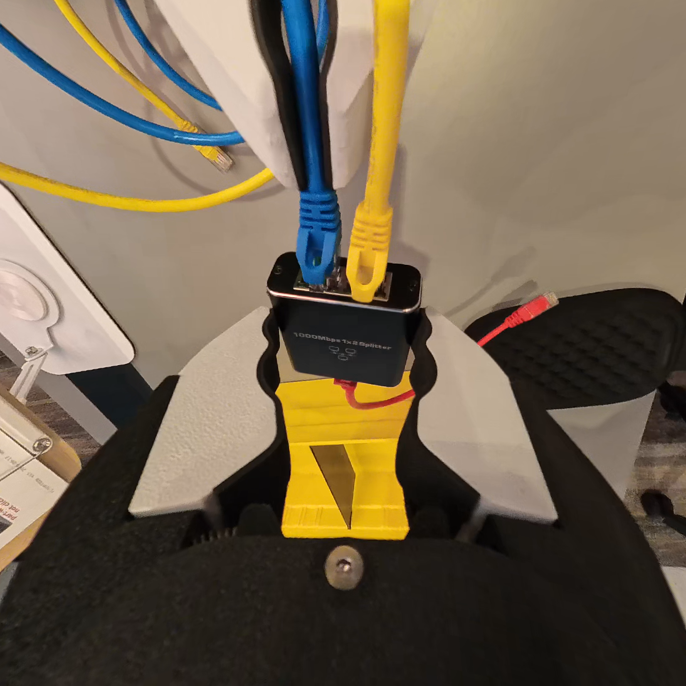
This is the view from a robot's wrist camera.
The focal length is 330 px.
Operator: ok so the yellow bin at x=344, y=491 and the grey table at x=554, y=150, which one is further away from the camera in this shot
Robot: The yellow bin is the more distant one.
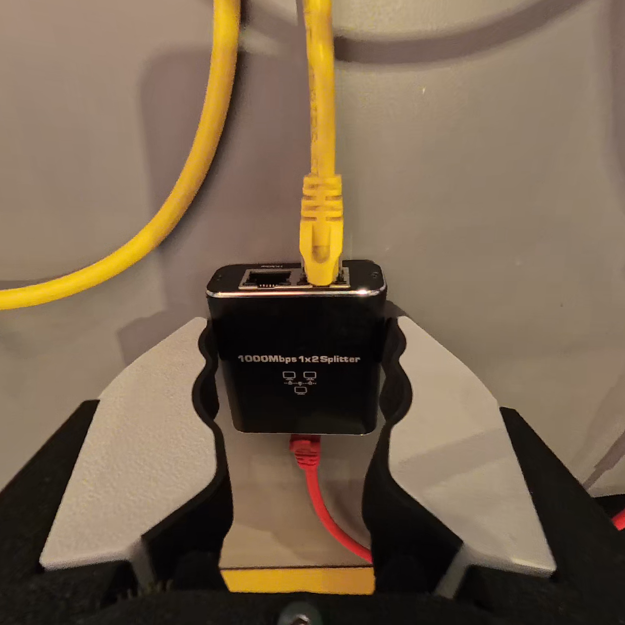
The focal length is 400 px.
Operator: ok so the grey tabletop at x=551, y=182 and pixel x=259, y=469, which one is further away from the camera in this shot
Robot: Pixel x=259, y=469 is the more distant one.
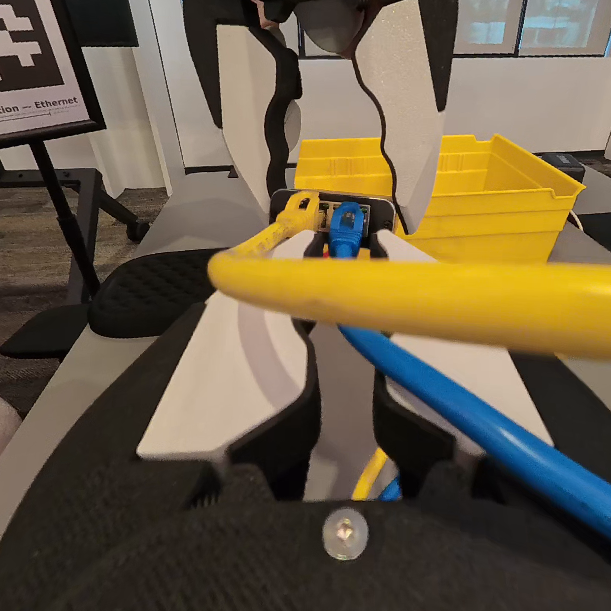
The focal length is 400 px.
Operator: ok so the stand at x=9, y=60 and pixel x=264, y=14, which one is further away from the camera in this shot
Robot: The stand at x=9, y=60 is the more distant one.
